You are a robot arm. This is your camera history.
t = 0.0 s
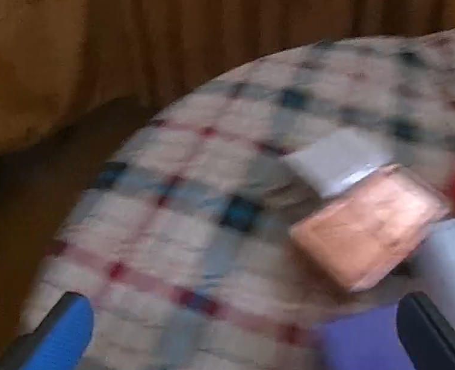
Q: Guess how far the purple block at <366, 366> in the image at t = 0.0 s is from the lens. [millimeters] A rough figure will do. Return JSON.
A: {"result_mm": 111}
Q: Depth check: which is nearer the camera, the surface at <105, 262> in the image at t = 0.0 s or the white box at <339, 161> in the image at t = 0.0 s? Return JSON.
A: {"result": "surface at <105, 262> in the image at t = 0.0 s"}
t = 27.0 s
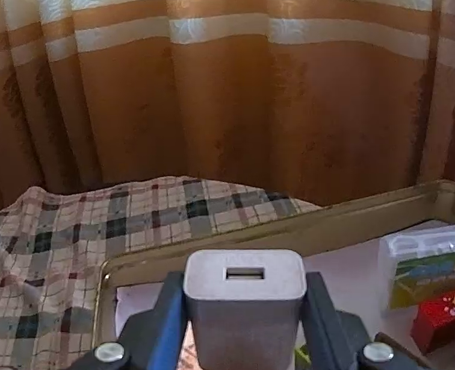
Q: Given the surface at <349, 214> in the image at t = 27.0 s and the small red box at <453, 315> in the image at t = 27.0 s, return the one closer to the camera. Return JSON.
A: {"result": "small red box at <453, 315> in the image at t = 27.0 s"}
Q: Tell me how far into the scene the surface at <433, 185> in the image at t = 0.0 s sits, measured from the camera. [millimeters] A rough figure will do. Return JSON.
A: {"result_mm": 197}
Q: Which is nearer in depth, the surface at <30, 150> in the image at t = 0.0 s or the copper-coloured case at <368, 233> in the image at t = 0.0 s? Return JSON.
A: {"result": "copper-coloured case at <368, 233> in the image at t = 0.0 s"}
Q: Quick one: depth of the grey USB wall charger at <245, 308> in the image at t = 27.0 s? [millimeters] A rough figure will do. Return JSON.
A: {"result_mm": 105}
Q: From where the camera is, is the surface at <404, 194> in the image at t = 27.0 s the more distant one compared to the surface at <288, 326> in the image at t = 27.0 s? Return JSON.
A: {"result": true}
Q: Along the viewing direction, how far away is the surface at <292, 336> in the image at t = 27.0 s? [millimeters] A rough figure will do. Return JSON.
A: {"result_mm": 111}
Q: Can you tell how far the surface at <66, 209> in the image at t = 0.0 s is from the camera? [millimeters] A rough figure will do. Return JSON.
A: {"result_mm": 1004}
